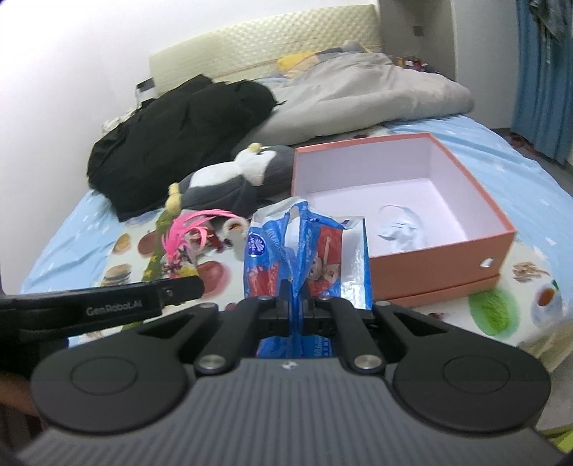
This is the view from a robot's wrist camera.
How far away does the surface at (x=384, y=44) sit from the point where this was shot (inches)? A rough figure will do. The surface at (x=384, y=44) sits about 64 in away.
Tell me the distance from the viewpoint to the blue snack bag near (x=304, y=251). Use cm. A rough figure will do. Estimated at 14 cm.
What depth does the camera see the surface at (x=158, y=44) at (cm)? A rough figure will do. It's roughly 160 cm from the lens.
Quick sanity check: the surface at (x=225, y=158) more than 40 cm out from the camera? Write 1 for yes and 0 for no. 1
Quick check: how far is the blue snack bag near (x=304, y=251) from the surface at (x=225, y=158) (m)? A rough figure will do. Straight line: 0.64 m.
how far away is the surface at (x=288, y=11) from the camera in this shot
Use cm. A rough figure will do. It's 154 cm away.
